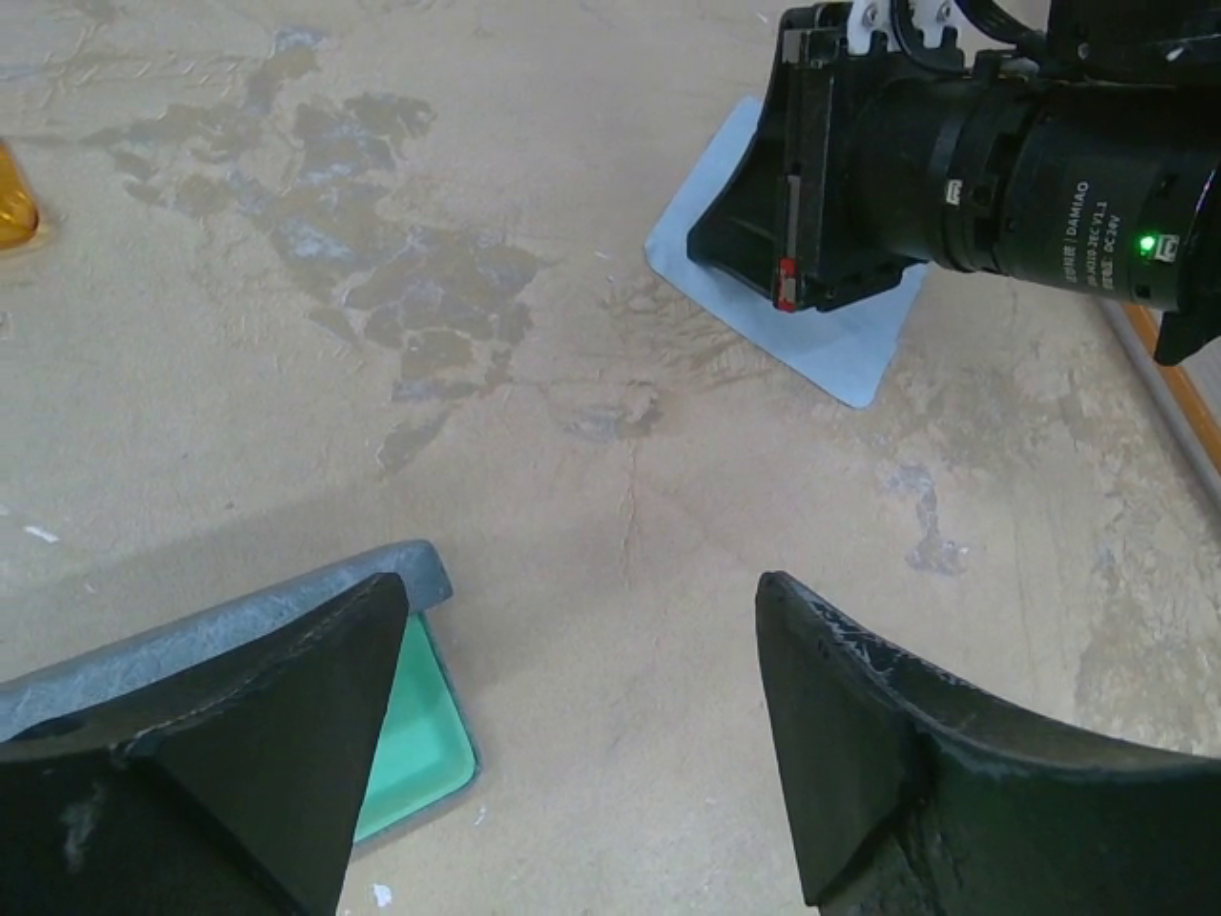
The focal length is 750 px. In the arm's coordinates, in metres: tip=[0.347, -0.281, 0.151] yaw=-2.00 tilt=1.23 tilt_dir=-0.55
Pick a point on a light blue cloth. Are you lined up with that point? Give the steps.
Light blue cloth: pixel (842, 352)
Where the gripper would land if it went straight down: (475, 663)
Error right in the image ≈ 0.170 m
Error up in the image ≈ 0.156 m
Image right, in the arm's axes = (cos(yaw), sin(yaw)) = (cos(-2.00), sin(-2.00)) = (-0.416, -0.909)
Image up, in the arm's axes = (-sin(yaw), cos(yaw)) = (0.909, -0.416)
Move = error right × image right + error up × image up = 0.170 × (-0.416, -0.909) + 0.156 × (0.909, -0.416) = (0.071, -0.219) m
Goal = tip + move = (0.347, -0.281) + (0.071, -0.219) = (0.418, -0.500) m
Distance to move = √(0.071² + (-0.219)²) = 0.230 m
Lined up (within 0.02 m)? 0.230 ≥ 0.02, so no
